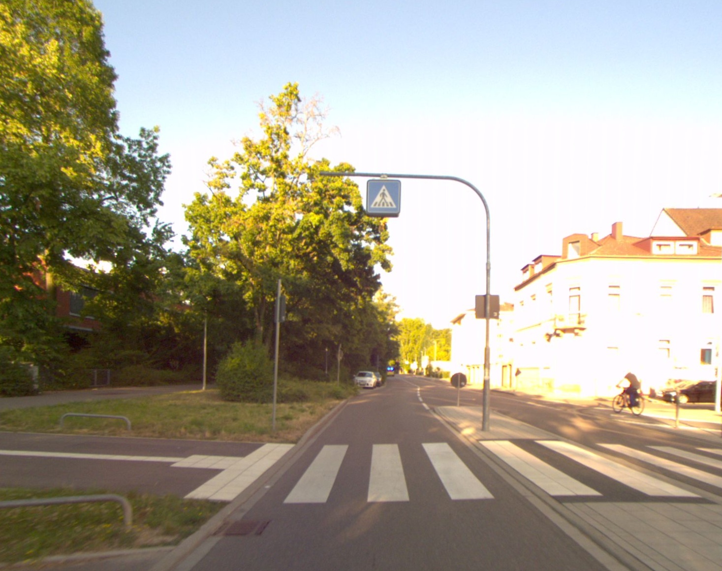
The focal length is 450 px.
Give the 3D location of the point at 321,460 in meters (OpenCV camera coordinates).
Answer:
(-0.74, 3.27, 7.95)

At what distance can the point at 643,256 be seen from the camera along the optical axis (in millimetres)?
30741

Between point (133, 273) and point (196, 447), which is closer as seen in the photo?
point (196, 447)

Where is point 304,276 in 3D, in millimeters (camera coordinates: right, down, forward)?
(-2649, -323, 21782)

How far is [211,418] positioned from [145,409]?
3.01 m

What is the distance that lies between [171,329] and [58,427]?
28.3 metres

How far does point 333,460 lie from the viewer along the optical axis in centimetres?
793

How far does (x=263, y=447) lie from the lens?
901 centimetres

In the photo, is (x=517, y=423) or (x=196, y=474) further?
(x=517, y=423)

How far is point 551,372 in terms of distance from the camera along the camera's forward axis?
3251cm

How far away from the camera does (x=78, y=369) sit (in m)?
24.0

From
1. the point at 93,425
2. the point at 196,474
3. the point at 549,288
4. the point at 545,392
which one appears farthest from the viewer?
the point at 549,288

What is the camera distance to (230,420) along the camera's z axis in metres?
12.1

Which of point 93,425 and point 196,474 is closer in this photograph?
point 196,474

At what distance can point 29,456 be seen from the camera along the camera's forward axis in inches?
297

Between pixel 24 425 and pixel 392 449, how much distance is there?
28.0ft

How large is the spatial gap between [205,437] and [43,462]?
3.09m

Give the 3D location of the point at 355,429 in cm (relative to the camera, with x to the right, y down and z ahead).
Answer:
(-15, 398, 1190)

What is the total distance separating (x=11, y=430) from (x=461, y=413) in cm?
1245

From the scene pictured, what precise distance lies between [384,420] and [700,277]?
28.3 meters

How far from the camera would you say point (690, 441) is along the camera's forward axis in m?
10.2

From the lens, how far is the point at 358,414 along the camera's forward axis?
15.8 metres

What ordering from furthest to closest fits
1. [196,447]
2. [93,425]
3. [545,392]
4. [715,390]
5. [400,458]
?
[545,392]
[715,390]
[93,425]
[196,447]
[400,458]
